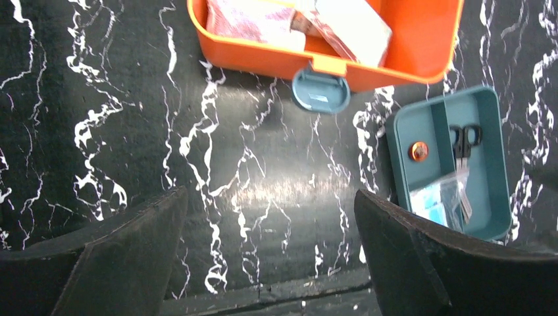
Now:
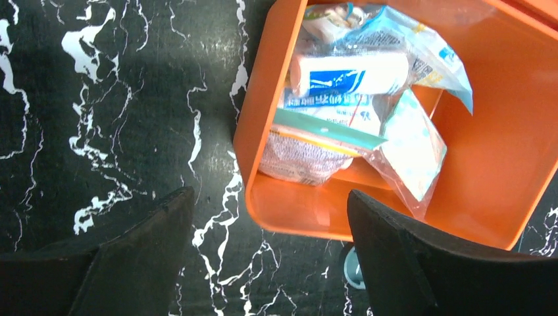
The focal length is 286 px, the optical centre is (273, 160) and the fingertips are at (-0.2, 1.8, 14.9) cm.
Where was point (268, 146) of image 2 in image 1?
[218, 10]
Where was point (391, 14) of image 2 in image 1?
out of view
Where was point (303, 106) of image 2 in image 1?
out of view
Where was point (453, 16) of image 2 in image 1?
out of view
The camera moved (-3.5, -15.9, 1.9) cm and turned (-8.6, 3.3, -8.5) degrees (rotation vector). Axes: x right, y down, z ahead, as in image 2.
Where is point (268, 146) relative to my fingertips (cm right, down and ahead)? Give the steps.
Same point in image 1: (218, 10)
Lens distortion: small
With the camera's turn undone = (218, 10) rotated by (8.6, -3.3, 8.5) degrees = (223, -61)
Shift in y = -61 - 146 = -207 px
Pixels from centre = -61 - 160 = -221 px
Depth = (focal length · move down - pixels from centre · move ahead) / shift = (286 · (-15.9) - (-221) · 1.9) / (-207) = (-4547.4 - (-419.9)) / (-207) = -4127.5 / (-207) = 19.9 cm
Right of the camera = (x - centre x) · depth / focal length = (268 - 273) · 19.9 / 286 = -0.3 cm
Down from the camera = (y - centre y) · depth / focal length = (146 - 160) · 19.9 / 286 = -1.0 cm
Offset = (right, down, depth) - fingertips = (-0.3, -1.0, 19.9) - (-0.2, 1.8, 14.9) = (-0.1, -2.8, 5.0) cm
If I closed now, would that point be between the fingertips? no
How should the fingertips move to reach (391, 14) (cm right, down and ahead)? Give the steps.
Same point in image 1: out of view, so can't triangulate
Depth ≈ 19.7 cm
Right of the camera ≈ 8.2 cm
Down from the camera ≈ -10.2 cm
Offset = (right, down, depth) - fingertips = (8.2, -10.2, 19.7) - (-0.2, 1.8, 14.9) = (8.4, -12.0, 4.8) cm
If I closed now, would that point be between the fingertips? no
